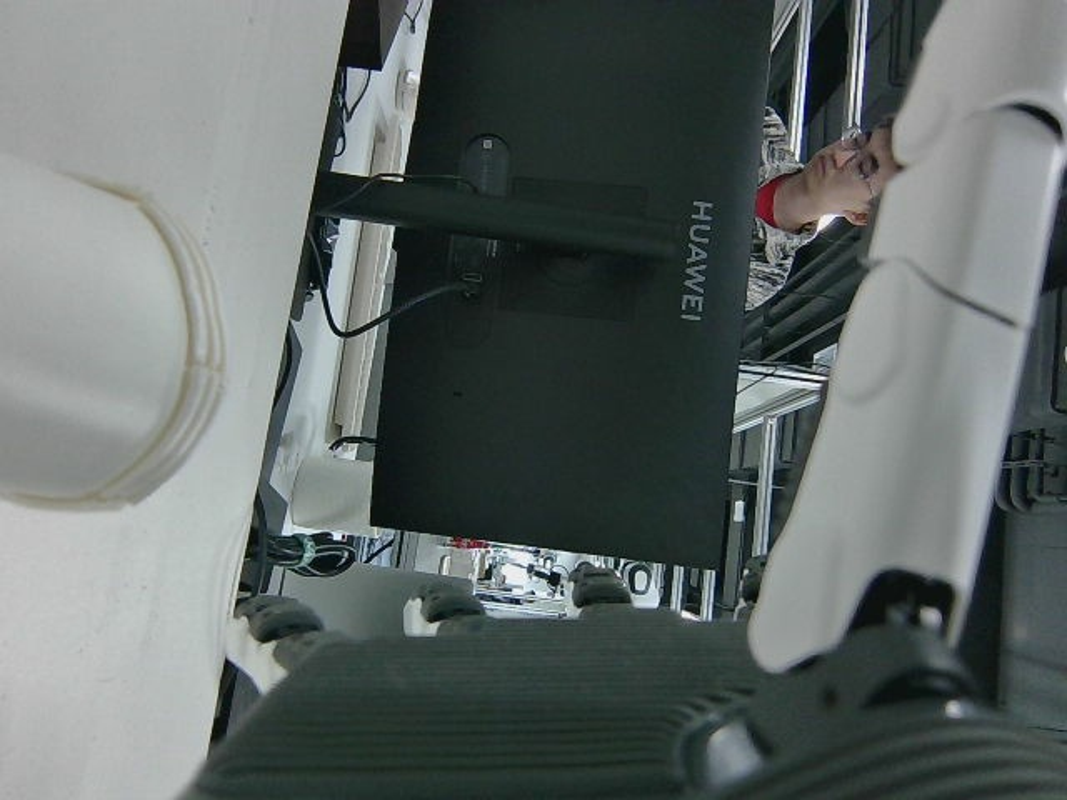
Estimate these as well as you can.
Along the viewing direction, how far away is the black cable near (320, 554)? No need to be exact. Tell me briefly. Roughly 62 centimetres.
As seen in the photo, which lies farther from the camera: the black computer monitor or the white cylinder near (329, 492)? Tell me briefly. the white cylinder
